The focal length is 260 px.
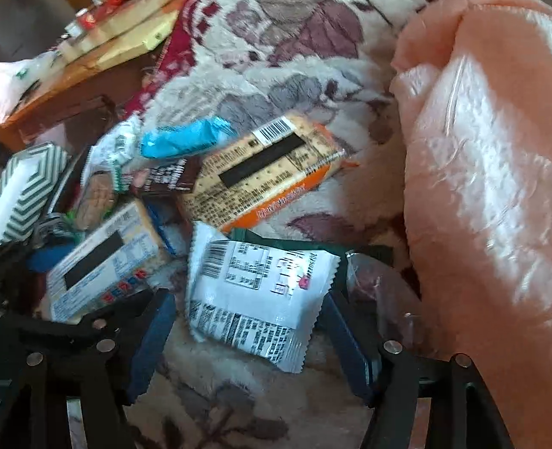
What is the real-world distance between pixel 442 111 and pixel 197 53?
32.8 cm

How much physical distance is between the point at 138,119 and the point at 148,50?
270mm

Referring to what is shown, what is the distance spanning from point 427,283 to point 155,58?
0.561 metres

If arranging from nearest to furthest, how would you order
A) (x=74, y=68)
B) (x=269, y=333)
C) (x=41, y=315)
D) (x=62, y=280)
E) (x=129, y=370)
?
(x=129, y=370), (x=269, y=333), (x=62, y=280), (x=41, y=315), (x=74, y=68)

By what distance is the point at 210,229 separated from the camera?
0.135 m

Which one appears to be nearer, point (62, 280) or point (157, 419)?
point (157, 419)

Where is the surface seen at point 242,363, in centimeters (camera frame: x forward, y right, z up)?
(12.5, -1.6, -7.4)

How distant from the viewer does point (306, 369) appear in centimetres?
12.2

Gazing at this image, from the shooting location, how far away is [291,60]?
258 millimetres

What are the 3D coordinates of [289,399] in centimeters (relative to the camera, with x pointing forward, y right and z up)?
(11.5, 0.9, -9.0)

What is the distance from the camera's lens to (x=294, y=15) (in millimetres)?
238

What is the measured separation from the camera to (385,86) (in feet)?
0.730

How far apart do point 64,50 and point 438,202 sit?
1571mm

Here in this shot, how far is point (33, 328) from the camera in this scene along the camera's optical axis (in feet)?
0.251

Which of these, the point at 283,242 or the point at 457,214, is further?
the point at 283,242

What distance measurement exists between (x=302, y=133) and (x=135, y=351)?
154mm

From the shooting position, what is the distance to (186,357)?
0.414ft

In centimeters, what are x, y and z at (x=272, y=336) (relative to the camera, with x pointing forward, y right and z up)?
(11.4, -0.1, -5.2)

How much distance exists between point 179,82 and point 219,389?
1.003 ft

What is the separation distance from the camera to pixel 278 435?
11.0 cm

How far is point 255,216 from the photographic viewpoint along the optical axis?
0.155 m

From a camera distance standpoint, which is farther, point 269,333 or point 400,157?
point 400,157

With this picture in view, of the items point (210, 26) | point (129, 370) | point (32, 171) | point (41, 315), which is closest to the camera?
point (129, 370)
